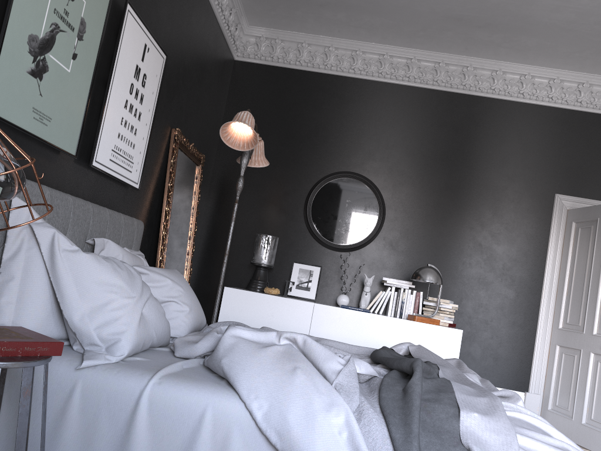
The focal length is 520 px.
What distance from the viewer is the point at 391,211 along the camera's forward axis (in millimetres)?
5896

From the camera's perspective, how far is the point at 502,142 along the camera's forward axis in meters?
5.90

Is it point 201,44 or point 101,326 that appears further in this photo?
point 201,44

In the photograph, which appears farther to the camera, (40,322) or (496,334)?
(496,334)

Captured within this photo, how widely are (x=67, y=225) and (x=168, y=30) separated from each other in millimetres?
2051

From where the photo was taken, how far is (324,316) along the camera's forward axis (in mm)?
5170

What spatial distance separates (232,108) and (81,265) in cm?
418

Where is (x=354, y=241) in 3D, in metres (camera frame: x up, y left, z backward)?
(-0.06, -0.60, -5.86)

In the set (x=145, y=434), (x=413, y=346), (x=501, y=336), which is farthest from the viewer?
(x=501, y=336)

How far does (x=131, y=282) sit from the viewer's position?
2452mm

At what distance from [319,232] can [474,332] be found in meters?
2.02

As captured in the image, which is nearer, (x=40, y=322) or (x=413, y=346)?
(x=40, y=322)

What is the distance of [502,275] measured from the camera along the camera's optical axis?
18.9 feet

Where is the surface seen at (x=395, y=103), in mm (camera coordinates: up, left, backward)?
(1537, -1104, -6022)

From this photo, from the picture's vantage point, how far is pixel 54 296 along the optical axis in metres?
2.30

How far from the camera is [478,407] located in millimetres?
2067

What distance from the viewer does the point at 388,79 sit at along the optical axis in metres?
6.02

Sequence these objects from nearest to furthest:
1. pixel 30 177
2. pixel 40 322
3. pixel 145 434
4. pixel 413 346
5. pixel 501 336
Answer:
pixel 145 434 → pixel 40 322 → pixel 30 177 → pixel 413 346 → pixel 501 336

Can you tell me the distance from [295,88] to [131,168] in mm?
2934

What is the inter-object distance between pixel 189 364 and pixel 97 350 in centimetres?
40

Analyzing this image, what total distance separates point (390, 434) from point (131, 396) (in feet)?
3.27

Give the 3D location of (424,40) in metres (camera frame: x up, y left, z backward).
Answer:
(2.15, -1.36, -5.71)

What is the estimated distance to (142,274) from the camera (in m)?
3.02
